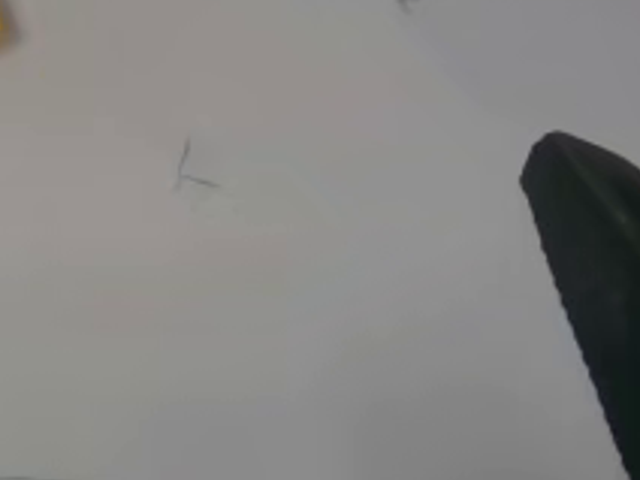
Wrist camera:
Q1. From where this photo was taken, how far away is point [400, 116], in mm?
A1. Roughly 349 millimetres from the viewpoint.

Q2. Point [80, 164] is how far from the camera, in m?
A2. Estimated at 0.333 metres.

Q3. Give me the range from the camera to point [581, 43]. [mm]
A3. Point [581, 43] sits about 359 millimetres away.

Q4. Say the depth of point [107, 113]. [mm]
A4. Roughly 336 millimetres.

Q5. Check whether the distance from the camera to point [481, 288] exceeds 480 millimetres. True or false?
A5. False.

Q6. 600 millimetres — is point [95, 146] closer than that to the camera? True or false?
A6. True.

